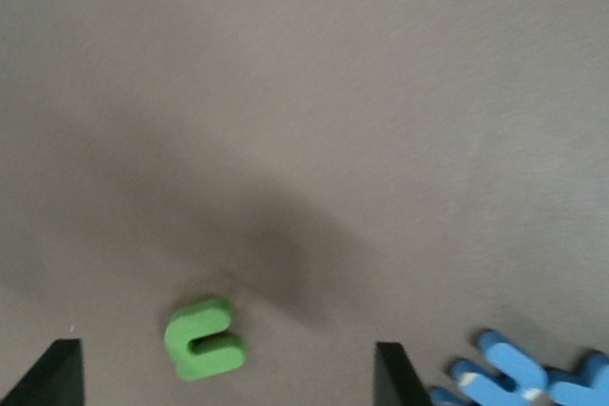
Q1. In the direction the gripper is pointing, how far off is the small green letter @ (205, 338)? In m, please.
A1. I'd say 0.023 m.

